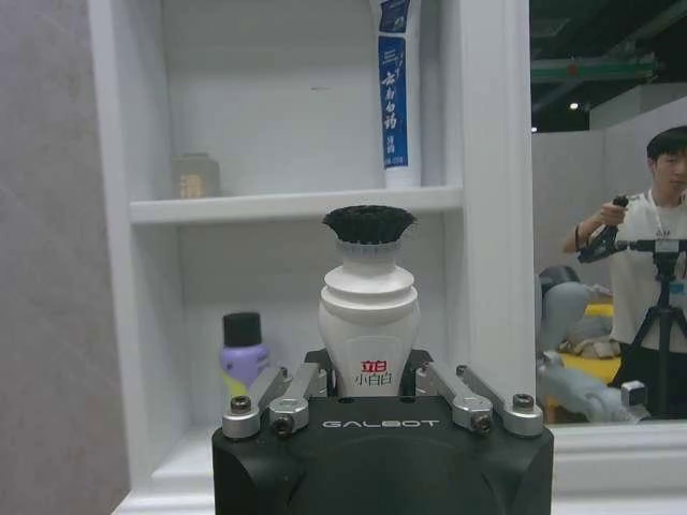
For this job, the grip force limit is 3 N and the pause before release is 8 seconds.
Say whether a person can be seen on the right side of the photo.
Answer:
Yes, a person is visible
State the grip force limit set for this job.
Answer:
3 N
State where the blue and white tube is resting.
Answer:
The blue and white tube is standing on the upper shelf of the white cabinet.
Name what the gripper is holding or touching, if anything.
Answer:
A white bottle with a black brush top
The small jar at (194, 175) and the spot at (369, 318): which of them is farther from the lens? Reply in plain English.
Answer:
Between the small jar at (194, 175) and the spot at (369, 318), the greater distance from the camera belongs to the small jar.
